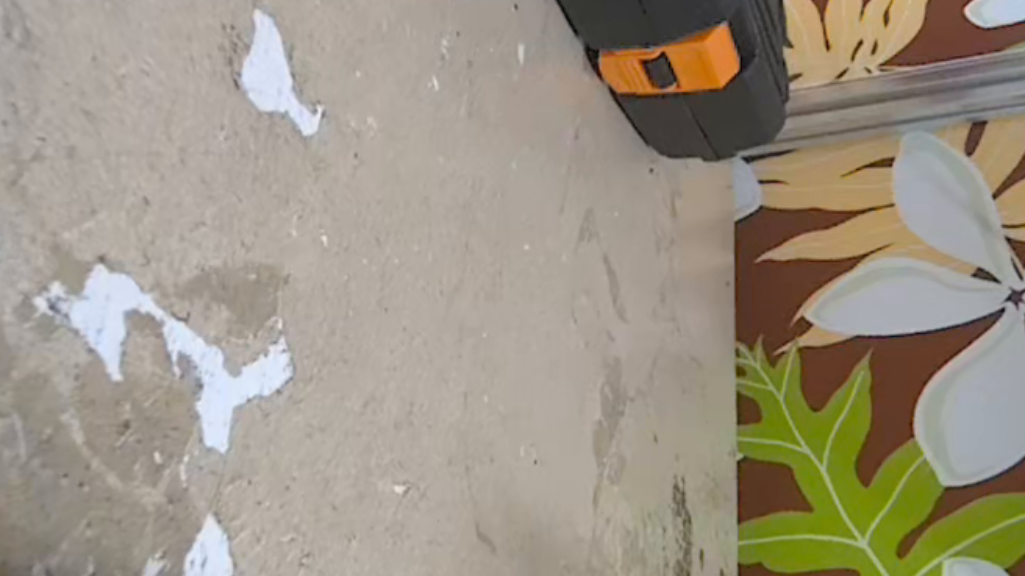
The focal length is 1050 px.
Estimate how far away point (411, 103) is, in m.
0.29
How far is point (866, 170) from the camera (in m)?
0.81
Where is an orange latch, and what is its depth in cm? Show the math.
Pixel: (692, 64)
Endpoints: (609, 83), (738, 51)
Apparent size = sqrt((738 - 609)**2 + (83 - 51)**2) = 133 px
Actual size ~ 5.5 cm
Depth = focal length * actual size / apparent size = 1050 * 5.5 / 133 = 43.4 cm
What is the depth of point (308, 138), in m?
0.24
